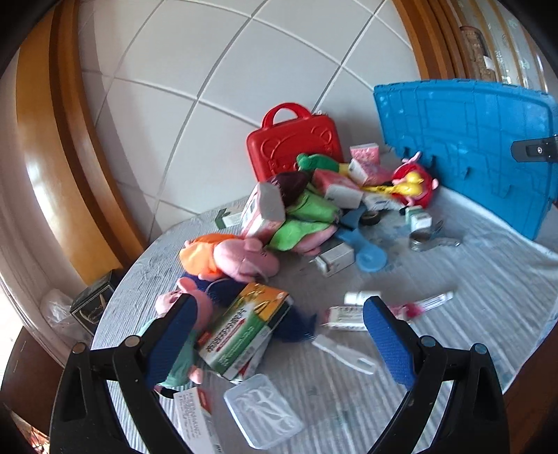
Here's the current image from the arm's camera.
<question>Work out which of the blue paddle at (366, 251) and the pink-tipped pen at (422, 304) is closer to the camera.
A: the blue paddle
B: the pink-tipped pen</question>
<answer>B</answer>
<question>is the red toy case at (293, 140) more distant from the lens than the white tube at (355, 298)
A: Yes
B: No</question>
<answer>A</answer>
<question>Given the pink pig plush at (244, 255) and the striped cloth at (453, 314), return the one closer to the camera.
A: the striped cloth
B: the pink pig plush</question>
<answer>A</answer>
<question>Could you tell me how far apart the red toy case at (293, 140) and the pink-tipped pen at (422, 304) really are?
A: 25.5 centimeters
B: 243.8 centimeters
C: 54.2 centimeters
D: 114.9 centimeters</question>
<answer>C</answer>
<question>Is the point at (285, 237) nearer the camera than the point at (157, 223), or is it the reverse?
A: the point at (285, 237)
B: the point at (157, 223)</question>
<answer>A</answer>
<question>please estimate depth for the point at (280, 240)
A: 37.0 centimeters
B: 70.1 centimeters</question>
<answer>A</answer>
